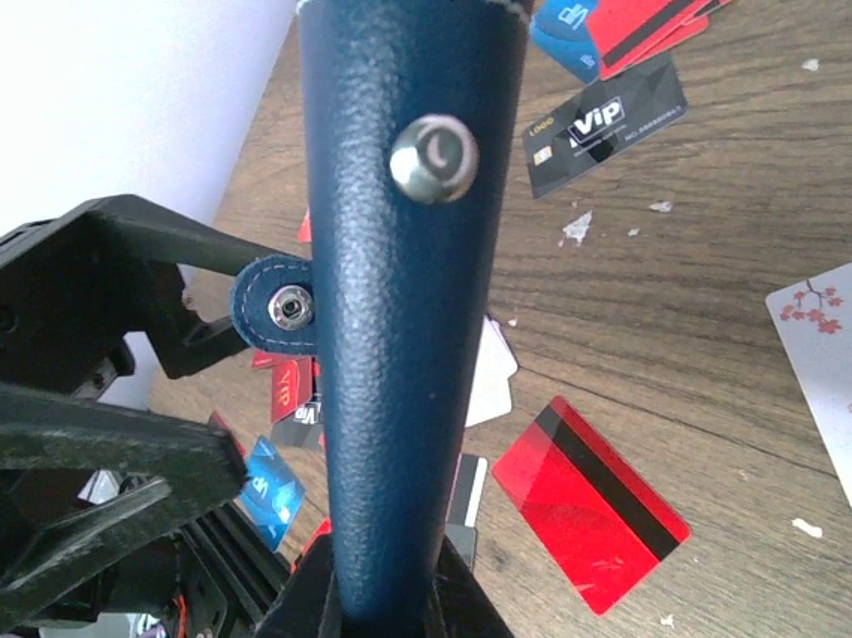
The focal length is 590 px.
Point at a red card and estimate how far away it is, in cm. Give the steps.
Pixel: (598, 517)
Endpoints: (521, 437), (646, 574)
Size in the image = √((646 - 521)² + (574 - 437)²) = 185 px
Physical size ≈ 8.2 cm
Distance from the camera = focal length × physical size / size in the image = 590 × 8.2 / 185 = 26.2 cm
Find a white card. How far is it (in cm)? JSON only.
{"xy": [810, 311], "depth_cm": 21.3}
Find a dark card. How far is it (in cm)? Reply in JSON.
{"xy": [621, 111], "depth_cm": 30.1}
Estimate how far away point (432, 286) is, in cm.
5.0
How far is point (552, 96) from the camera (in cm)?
34.0
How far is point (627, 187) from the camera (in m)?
0.29
